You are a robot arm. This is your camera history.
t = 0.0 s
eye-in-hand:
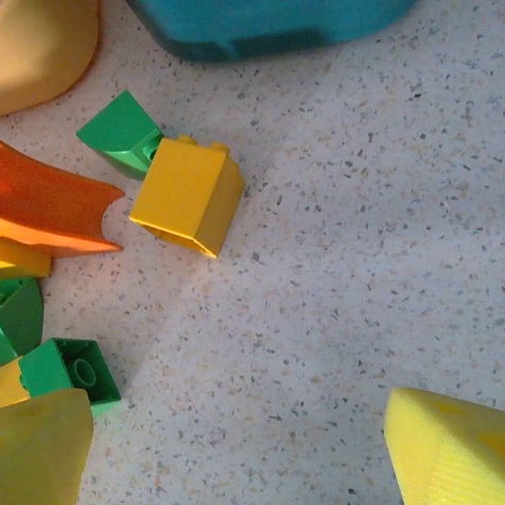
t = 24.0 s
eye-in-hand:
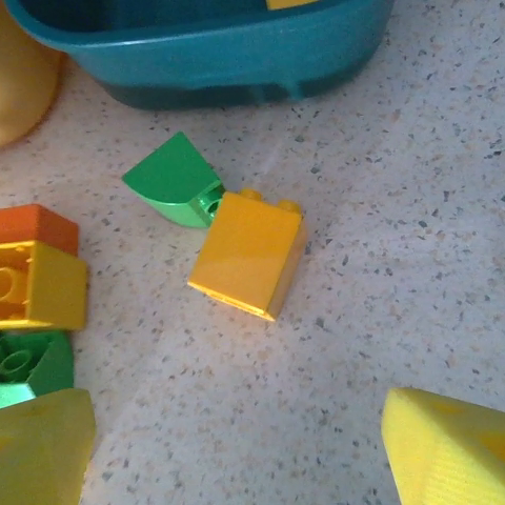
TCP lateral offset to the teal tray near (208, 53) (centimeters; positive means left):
1.0
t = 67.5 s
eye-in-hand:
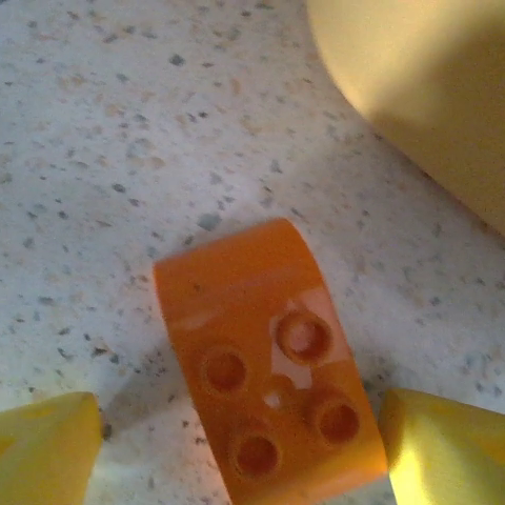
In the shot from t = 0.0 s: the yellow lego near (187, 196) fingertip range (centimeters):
9.6
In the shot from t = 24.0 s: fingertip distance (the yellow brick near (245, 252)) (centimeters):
6.7
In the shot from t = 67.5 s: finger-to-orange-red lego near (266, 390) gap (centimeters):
2.0
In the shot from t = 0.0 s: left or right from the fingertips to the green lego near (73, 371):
left
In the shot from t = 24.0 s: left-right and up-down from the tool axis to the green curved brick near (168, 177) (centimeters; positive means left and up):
(2.6, 2.8)
